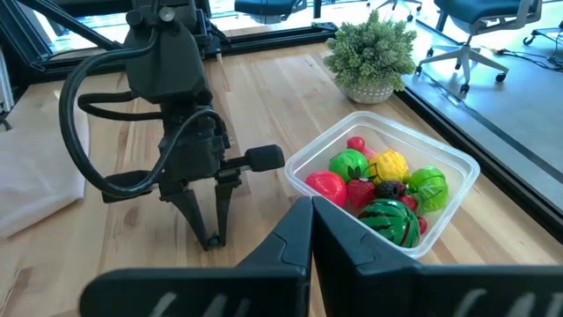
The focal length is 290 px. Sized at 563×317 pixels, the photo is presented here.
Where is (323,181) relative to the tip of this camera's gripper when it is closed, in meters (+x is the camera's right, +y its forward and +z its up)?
(0.035, 0.231, -0.007)

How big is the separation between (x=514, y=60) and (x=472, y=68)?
1.658 ft

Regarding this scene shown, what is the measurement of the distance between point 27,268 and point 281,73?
0.525 metres

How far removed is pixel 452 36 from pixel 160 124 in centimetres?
370.3

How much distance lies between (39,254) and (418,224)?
42.5 cm

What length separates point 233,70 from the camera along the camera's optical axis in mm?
649

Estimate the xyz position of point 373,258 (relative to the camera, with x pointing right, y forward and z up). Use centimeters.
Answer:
(1.9, 6.2, -2.1)

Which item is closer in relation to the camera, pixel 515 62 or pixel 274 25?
pixel 274 25

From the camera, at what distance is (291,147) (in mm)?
453

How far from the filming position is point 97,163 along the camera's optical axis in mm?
435

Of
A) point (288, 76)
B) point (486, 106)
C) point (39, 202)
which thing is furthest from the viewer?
point (486, 106)

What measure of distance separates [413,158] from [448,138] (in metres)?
0.087

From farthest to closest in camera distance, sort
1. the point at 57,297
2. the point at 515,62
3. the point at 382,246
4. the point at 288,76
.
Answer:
the point at 515,62, the point at 288,76, the point at 57,297, the point at 382,246

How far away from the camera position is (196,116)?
27.3 centimetres

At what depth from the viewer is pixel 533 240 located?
1.067ft

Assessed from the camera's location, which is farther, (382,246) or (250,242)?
(250,242)

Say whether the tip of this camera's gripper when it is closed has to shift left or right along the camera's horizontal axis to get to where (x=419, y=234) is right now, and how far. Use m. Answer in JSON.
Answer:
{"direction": "right", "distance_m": 0.129}

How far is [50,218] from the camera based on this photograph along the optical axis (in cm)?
36.1

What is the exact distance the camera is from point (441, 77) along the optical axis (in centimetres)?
257.1

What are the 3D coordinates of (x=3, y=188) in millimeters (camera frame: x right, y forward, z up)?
(-384, 388, -39)

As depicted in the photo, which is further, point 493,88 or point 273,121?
point 493,88

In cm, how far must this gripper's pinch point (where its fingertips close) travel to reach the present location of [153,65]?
19.9

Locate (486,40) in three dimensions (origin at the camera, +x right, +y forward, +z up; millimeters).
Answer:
(2211, 3106, 1304)

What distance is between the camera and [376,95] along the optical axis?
0.504 m

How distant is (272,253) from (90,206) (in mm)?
404

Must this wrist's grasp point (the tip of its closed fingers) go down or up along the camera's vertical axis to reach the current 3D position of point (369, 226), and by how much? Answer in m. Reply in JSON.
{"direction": "down", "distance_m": 0.050}

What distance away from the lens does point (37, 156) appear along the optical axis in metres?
0.440
